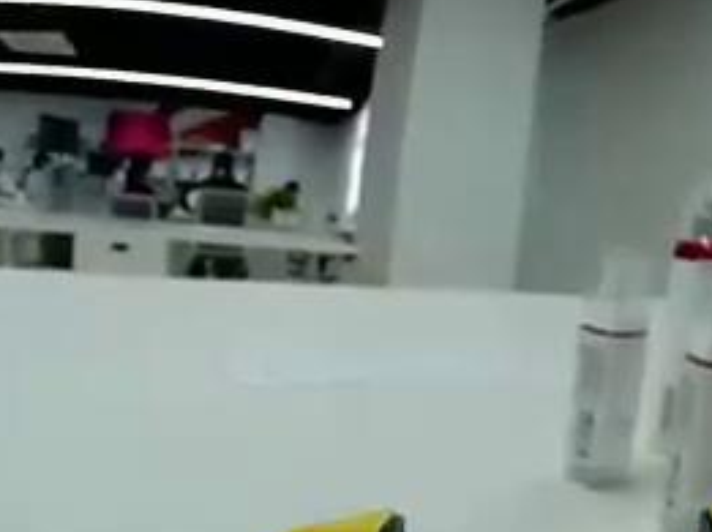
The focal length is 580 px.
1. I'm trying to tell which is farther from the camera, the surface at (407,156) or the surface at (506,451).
The surface at (407,156)
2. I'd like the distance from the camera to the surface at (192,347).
~1.7 feet
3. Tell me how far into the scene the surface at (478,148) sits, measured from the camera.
~9.3 feet
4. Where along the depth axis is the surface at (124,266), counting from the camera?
~7.4 feet
